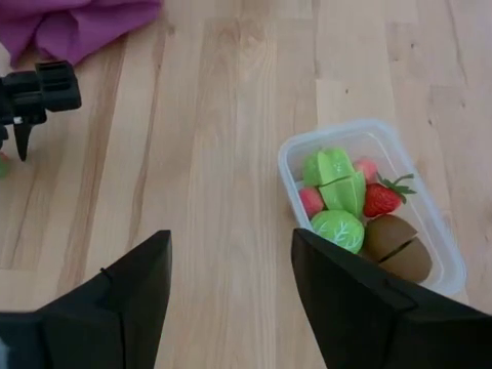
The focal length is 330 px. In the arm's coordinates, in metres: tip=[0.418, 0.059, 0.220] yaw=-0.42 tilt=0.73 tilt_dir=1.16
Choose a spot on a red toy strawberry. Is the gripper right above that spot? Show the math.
Red toy strawberry: pixel (385, 193)
Spot straight below the gripper: (211, 290)
Error right in the picture: about 0.166 m
Error up in the picture: about 0.086 m
Picture right, in the arm's axes = (cos(yaw), sin(yaw)) = (cos(-0.42), sin(-0.42)) = (0.913, -0.408)
Picture up, in the arm's axes = (-sin(yaw), cos(yaw)) = (0.408, 0.913)
Move = error right * picture right + error up * picture up = 0.166 * (0.913, -0.408) + 0.086 * (0.408, 0.913) = (0.187, 0.011) m
Target = tip + move = (0.418, 0.059) + (0.187, 0.011) = (0.605, 0.070) m
Distance to move = sqrt(0.187^2 + 0.011^2) = 0.187 m
Lined up (within 0.02 m)? 0.187 >= 0.02, so no
